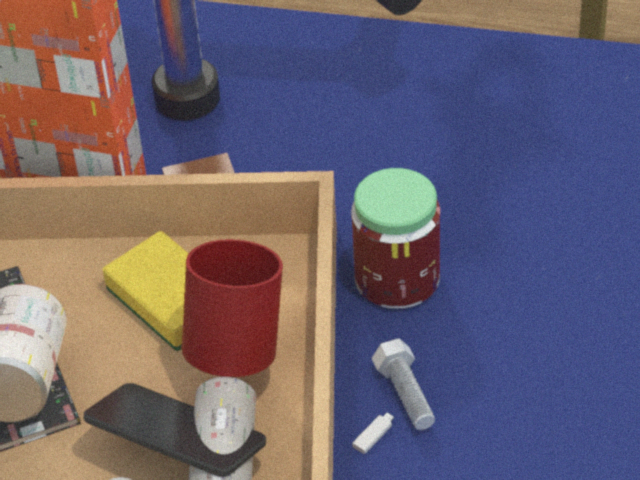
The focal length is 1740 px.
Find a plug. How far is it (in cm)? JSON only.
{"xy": [373, 433], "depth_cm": 152.8}
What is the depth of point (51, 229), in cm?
170.5
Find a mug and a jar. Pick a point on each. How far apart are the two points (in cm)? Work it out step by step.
Mug: at (231, 314), depth ≈ 148.6 cm
Jar: at (396, 238), depth ≈ 156.3 cm
Gap in the image plane ≈ 15.8 cm
Depth gap = 156.3 - 148.6 = 7.7 cm
Distance = sqrt(gap in the image plane^2 + depth gap^2) = sqrt(15.8^2 + 7.7^2) = 17.6 cm
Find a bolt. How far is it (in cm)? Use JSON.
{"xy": [404, 381], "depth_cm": 154.3}
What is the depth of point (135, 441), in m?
1.474
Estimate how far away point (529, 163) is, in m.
1.760
